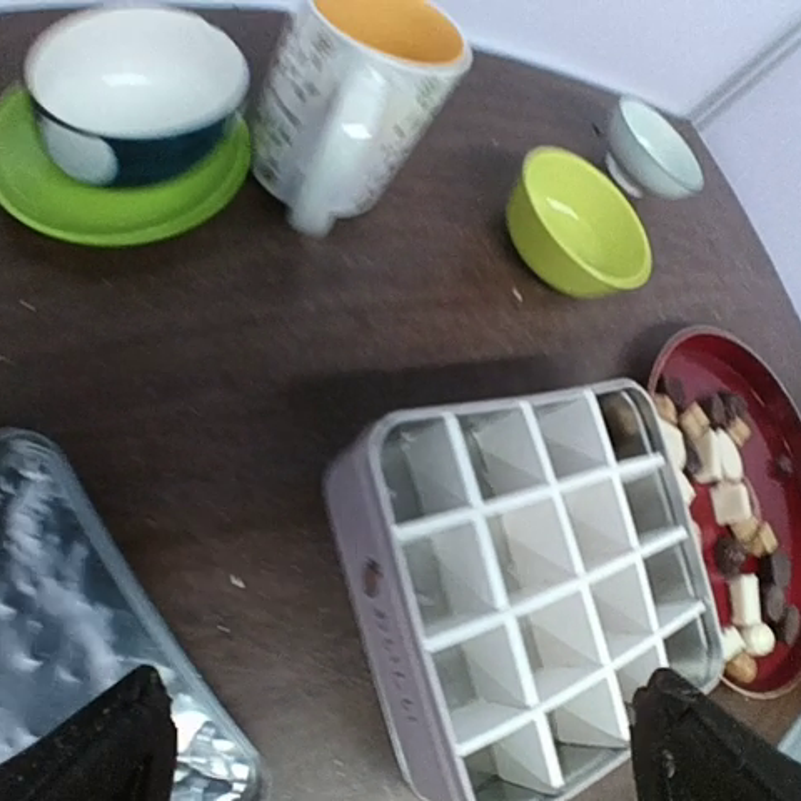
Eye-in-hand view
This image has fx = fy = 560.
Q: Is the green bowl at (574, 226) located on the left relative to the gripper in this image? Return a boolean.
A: false
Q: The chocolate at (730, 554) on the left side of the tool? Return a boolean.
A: false
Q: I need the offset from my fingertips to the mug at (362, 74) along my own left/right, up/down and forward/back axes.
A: Looks like 1.8 centimetres to the left, 13.4 centimetres up and 19.1 centimetres forward.
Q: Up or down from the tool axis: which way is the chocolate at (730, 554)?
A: In the gripper's own frame, pointing straight at the chocolate at (730, 554) requires the gripper to move down.
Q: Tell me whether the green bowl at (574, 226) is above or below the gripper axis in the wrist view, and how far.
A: 5.5 centimetres up.
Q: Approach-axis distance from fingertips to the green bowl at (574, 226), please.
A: About 36.3 centimetres, forward only.
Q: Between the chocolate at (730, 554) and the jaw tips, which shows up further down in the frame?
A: In the frame, the jaw tips appear further down.
